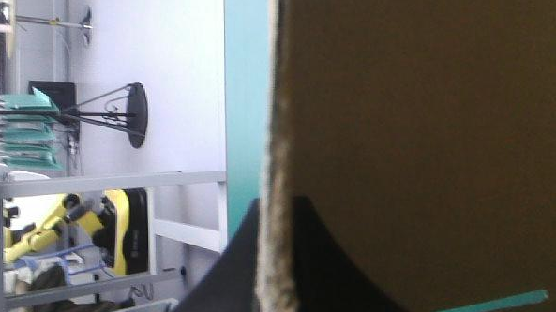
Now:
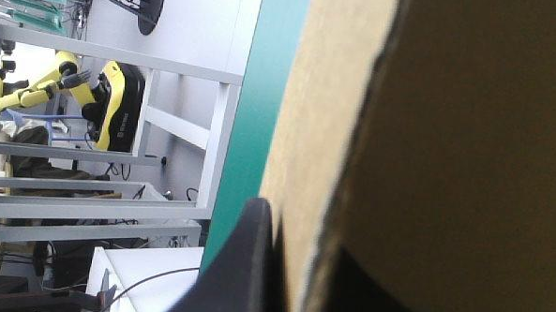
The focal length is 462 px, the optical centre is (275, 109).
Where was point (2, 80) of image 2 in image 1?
[9, 228]
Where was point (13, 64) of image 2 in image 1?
[17, 209]
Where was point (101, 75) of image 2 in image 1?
[104, 198]
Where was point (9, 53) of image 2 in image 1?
[11, 200]
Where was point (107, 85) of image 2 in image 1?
[111, 207]
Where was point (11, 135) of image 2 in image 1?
[29, 282]
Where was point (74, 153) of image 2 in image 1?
[94, 287]
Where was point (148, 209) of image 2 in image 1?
out of view
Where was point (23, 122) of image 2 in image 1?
[37, 264]
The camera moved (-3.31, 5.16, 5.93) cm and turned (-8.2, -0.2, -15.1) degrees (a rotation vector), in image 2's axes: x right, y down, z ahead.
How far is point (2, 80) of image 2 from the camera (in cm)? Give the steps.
Match in image 1: (9, 228)
Lens distortion: small
Without the rotation = (9, 228) rotated by (8.2, 0.2, 15.1) degrees = (2, 89)
Shift in y = 89 − 80 = 9 px, too small to triangulate
Estimated depth ≈ 259.5 cm
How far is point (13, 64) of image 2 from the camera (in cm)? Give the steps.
Match in image 1: (17, 209)
Lens distortion: small
Without the rotation = (17, 209) rotated by (8.2, 0.2, 15.1) degrees = (13, 73)
Shift in y = 73 − 64 = 9 px, too small to triangulate
Estimated depth ≈ 271.5 cm
